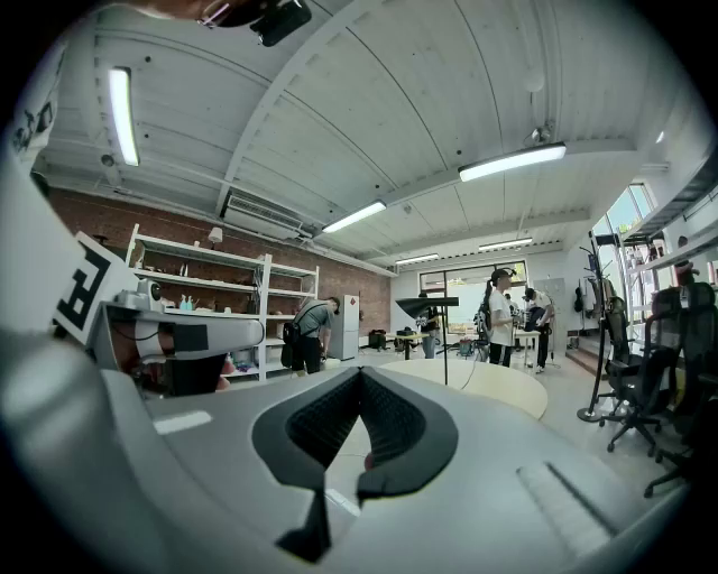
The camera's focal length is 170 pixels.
Checking: how far is the spot at x=438, y=202 from my camera right now, in meters?
=> 2.27 metres.
What's the depth of the spot at x=477, y=269 in this frame, in meters?
=> 4.34 metres.
Say whether the spot at x=365, y=316 is located less than 11 metres from the camera that shot this.
=> Yes.
Does the spot at x=445, y=381 or the spot at x=461, y=357 sit farther from the camera?
=> The spot at x=461, y=357.
Estimate depth: the spot at x=498, y=150. Use meters.
=> 1.19 metres.
